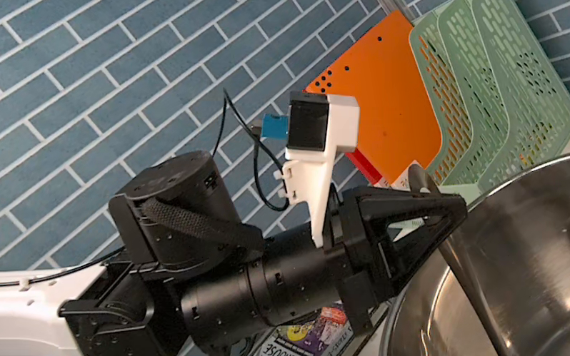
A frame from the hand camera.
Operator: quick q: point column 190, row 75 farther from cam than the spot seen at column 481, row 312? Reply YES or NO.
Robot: YES
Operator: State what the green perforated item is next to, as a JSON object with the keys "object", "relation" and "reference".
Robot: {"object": "green perforated item", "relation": "next to", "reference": "flat orange object"}
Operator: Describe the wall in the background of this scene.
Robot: The wall is covered in blue-grey rectangular tiles with light grout lines.
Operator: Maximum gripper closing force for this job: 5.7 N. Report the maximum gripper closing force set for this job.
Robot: The maximum gripper closing force is 5.7 N.
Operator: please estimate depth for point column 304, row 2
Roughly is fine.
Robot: approximately 89cm
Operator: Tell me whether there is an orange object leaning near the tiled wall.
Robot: Yes, a flat orange object with small holes is near the tiled wall.
